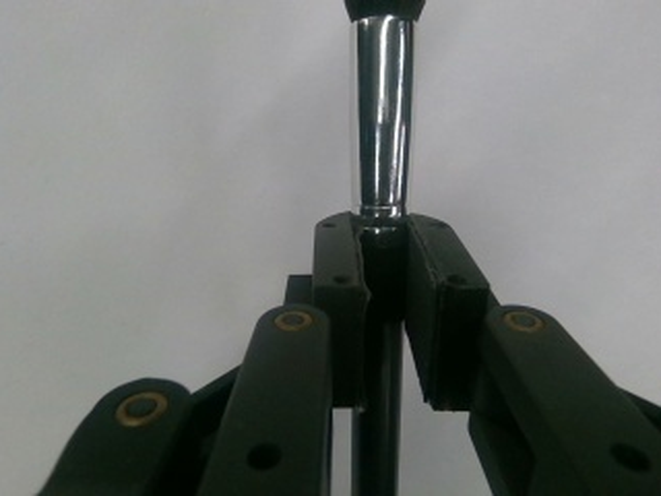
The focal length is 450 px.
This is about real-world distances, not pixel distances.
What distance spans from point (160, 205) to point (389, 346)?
0.095m

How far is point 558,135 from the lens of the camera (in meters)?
0.165

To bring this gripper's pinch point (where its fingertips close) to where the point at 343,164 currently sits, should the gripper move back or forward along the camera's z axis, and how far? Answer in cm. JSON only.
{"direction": "forward", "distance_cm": 4.3}

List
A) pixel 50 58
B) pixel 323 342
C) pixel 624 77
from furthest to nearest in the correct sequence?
pixel 624 77 → pixel 50 58 → pixel 323 342

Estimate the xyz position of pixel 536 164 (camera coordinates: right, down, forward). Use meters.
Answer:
(0.076, -0.031, 0.164)

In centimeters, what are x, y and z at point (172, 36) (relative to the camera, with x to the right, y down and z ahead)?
(-5.2, -7.0, 14.8)

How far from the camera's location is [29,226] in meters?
0.143

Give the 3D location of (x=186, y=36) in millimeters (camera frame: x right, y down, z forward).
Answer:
(-48, -71, 148)

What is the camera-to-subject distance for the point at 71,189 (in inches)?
5.70

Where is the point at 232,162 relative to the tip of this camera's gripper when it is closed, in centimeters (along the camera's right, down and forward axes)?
(-4.4, -3.5, 3.8)

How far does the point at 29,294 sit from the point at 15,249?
15 mm

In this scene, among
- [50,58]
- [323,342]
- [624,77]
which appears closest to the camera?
[323,342]

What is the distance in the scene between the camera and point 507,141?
162mm

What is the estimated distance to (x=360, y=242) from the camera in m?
0.087

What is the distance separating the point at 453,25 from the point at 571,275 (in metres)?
0.101

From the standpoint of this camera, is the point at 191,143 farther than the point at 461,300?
Yes

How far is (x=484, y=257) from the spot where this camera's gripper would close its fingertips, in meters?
0.067

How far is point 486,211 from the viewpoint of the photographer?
0.531ft

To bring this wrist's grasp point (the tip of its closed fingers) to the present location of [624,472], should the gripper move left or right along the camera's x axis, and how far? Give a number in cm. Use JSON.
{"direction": "right", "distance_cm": 1.9}

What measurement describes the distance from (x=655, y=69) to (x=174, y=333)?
203 mm

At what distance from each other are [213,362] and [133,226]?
0.173 feet

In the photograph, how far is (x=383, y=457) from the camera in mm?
96

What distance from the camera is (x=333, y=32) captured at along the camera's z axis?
0.154 m

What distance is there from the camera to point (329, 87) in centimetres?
15.4

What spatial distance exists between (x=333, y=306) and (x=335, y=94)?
0.102 meters

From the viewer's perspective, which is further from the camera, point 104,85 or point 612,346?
point 612,346

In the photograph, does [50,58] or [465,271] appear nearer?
[465,271]
